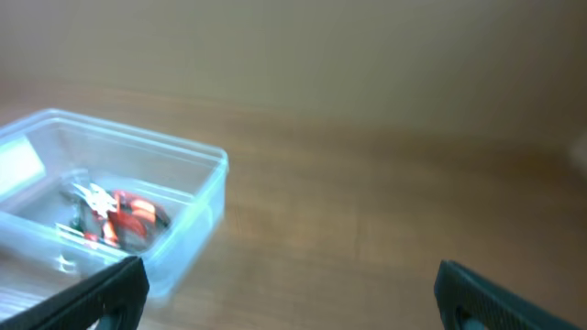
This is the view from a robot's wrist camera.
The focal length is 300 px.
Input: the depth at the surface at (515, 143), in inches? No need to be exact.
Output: about 27 in
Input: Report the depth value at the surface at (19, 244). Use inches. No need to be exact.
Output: about 14 in
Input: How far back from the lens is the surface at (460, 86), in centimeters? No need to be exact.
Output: about 63 cm
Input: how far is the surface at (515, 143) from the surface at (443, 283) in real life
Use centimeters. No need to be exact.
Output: about 76 cm
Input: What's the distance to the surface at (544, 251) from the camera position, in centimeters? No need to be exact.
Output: about 44 cm
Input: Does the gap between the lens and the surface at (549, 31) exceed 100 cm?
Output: no
